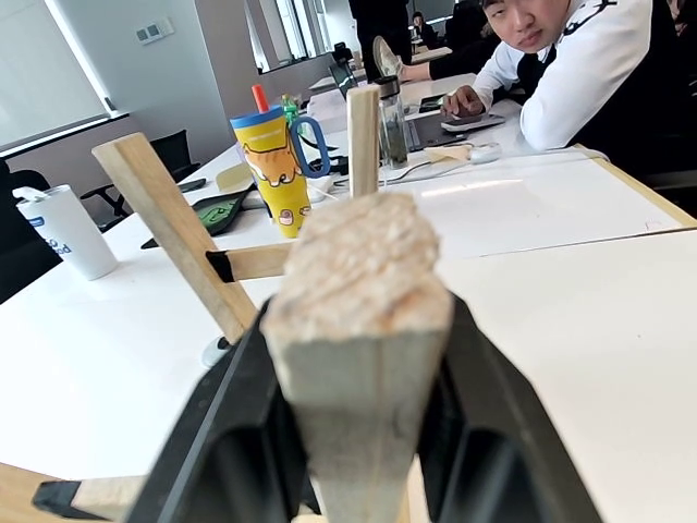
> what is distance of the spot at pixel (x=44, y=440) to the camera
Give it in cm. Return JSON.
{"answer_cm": 33.9}
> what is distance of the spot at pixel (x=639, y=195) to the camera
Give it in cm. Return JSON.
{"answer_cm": 44.6}
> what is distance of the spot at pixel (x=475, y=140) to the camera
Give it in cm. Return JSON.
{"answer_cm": 80.8}
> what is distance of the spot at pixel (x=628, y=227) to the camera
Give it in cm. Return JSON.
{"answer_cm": 39.7}
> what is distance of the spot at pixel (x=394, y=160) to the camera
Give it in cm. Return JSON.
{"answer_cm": 78.4}
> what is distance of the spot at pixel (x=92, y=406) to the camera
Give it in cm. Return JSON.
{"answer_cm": 36.4}
